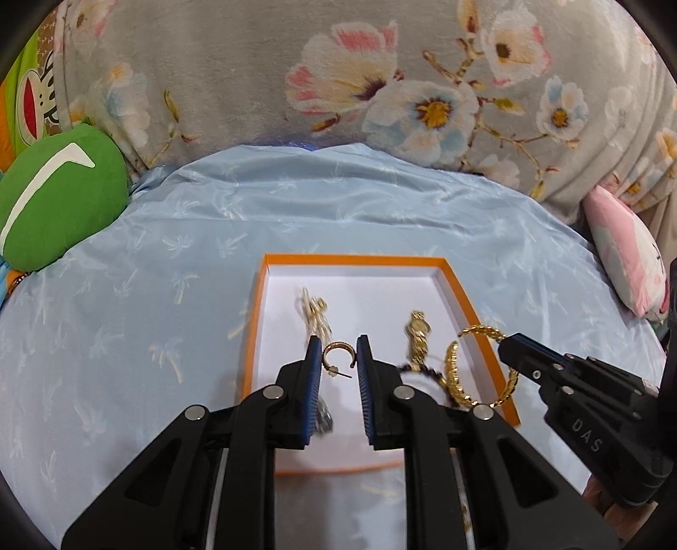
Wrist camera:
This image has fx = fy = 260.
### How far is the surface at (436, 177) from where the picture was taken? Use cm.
41.9 cm

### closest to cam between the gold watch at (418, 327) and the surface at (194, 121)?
the gold watch at (418, 327)

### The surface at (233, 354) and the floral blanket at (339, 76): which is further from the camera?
the floral blanket at (339, 76)

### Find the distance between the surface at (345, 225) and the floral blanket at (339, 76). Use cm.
25.4 cm

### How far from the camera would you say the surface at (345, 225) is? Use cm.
37.4 cm

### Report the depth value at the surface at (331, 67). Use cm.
31.7 cm

